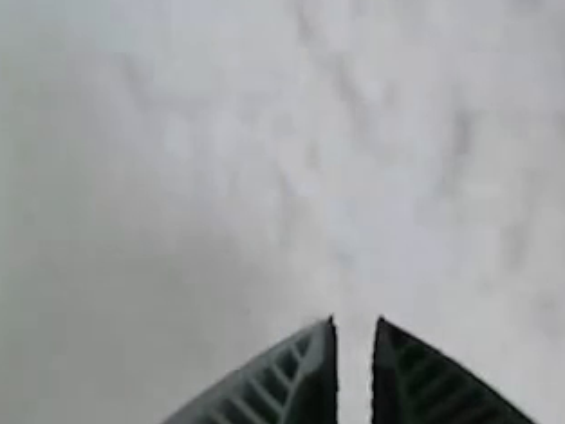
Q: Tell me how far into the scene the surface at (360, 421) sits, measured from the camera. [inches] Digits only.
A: 8.0
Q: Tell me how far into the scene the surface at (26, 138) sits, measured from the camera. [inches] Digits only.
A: 9.7
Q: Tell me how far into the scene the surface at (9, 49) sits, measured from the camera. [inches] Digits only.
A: 9.9
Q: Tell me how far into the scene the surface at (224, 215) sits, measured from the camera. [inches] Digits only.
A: 8.8
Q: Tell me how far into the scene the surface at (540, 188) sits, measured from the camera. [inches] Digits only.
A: 7.7
